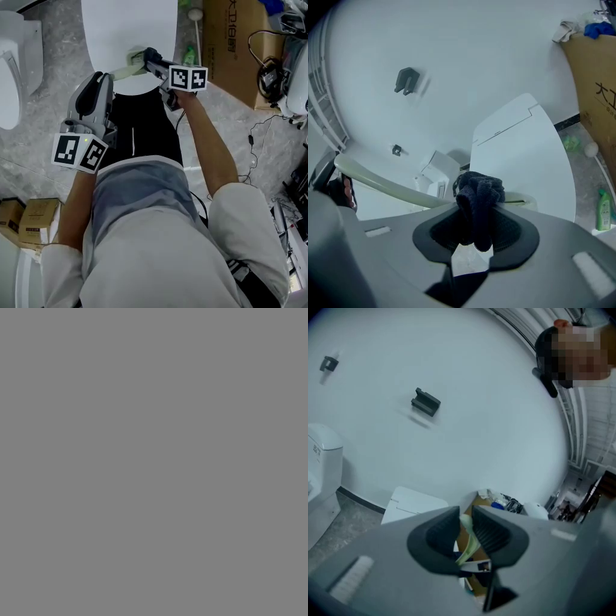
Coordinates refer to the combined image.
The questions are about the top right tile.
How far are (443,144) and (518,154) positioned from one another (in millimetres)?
903

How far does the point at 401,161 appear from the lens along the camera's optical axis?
1914 millimetres

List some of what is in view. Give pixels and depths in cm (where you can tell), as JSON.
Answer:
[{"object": "green bottle", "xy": [604, 210]}, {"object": "dark blue cloth", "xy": [478, 190], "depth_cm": 9.1}]

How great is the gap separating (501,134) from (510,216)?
37.3cm

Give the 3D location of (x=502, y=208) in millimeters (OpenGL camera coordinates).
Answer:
(38, -54, -74)

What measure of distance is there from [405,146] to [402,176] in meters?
1.25

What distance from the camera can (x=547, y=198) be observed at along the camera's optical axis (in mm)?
140

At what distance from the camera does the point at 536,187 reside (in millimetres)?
176

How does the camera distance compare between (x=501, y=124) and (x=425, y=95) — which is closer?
(x=501, y=124)

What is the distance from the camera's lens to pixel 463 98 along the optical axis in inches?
22.78

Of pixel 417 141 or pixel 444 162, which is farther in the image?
pixel 417 141

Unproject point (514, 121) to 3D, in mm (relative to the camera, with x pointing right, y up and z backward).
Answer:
(224, 145, -339)

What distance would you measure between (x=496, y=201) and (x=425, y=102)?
817mm

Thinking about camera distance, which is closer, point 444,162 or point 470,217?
point 470,217

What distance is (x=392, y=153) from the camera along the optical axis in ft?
4.40

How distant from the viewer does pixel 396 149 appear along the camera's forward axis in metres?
1.34

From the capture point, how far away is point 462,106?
0.63 meters

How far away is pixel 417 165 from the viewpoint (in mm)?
1830
